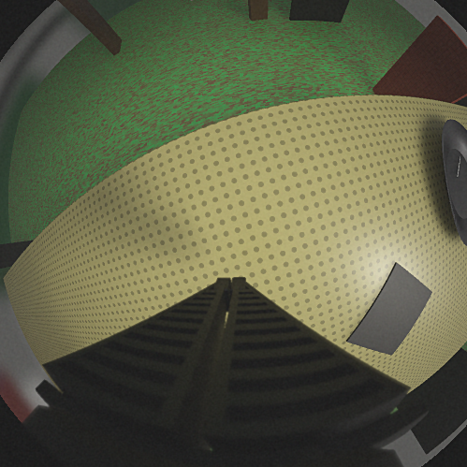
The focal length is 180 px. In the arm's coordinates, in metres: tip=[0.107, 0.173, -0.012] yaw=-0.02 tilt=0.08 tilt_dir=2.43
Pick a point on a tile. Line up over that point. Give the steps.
Tile: at (391, 313)
Where the gripper would land: (239, 267)
Offset right in the picture ≈ 0.170 m
Offset up in the picture ≈ -0.068 m
Picture right, in the arm's axes = (cos(yaw), sin(yaw)) = (cos(-0.02), sin(-0.02)) = (1.000, -0.020)
Picture up, in the arm's axes = (-sin(yaw), cos(yaw)) = (0.020, 1.000)
Move = offset right × picture right + offset up × picture up = 0.170 × (1.000, -0.020) + (-0.068) × (0.020, 1.000) = (0.169, -0.071) m
Goal = tip + move = (0.107, 0.173) + (0.169, -0.071) = (0.276, 0.102) m
Distance to move = √(0.169² + (-0.071)²) = 0.183 m
Already lined up (within 0.02 m)? 0.183 ≥ 0.02, so no
